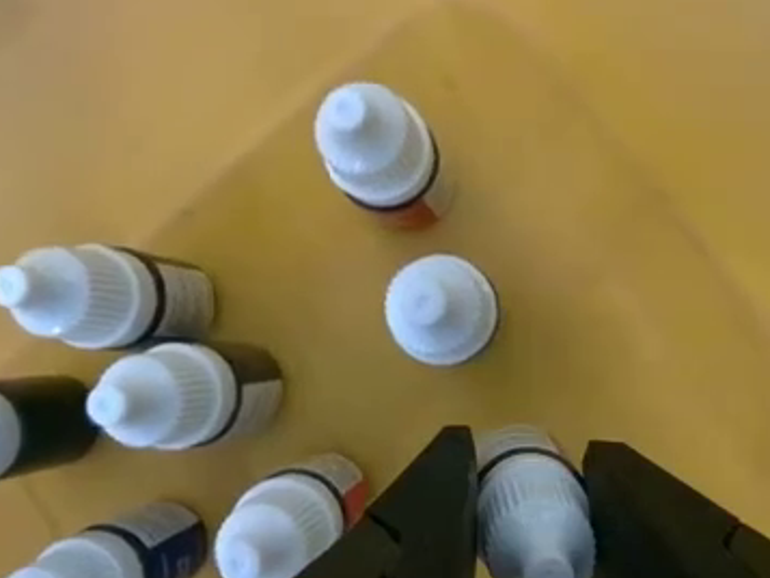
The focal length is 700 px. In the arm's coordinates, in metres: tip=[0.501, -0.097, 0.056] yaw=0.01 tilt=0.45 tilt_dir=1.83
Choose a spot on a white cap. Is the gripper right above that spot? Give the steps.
White cap: pixel (441, 298)
Going straight down, the gripper lands at: (538, 463)
Error right in the image: about -0.013 m
Error up in the image: about 0.024 m
Image right, in the arm's axes = (cos(yaw), sin(yaw)) = (cos(0.01), sin(0.01)) = (1.000, 0.010)
Image up, in the arm's axes = (-sin(yaw), cos(yaw)) = (-0.010, 1.000)
Move = error right * image right + error up * image up = -0.013 * (1.000, 0.010) + 0.024 * (-0.010, 1.000) = (-0.013, 0.024) m
New position = tip + move = (0.501, -0.097) + (-0.013, 0.024) = (0.488, -0.073) m
Length of the move = sqrt((-0.013)^2 + 0.024^2) = 0.027 m
Lined up (within 0.02 m)? 0.027 >= 0.02, so no
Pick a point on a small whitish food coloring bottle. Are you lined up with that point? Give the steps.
Small whitish food coloring bottle: pixel (298, 510)
Going straight down, the gripper lands at: (538, 463)
Error right in the image: about -0.037 m
Error up in the image: about -0.007 m
Image right, in the arm's axes = (cos(yaw), sin(yaw)) = (cos(0.01), sin(0.01)) = (1.000, 0.010)
Image up, in the arm's axes = (-sin(yaw), cos(yaw)) = (-0.010, 1.000)
Move = error right * image right + error up * image up = -0.037 * (1.000, 0.010) + (-0.007) * (-0.010, 1.000) = (-0.037, -0.007) m
New position = tip + move = (0.501, -0.097) + (-0.037, -0.007) = (0.464, -0.104) m
Length of the move = sqrt((-0.037)^2 + (-0.007)^2) = 0.038 m
Lined up (within 0.02 m)? 0.038 >= 0.02, so no
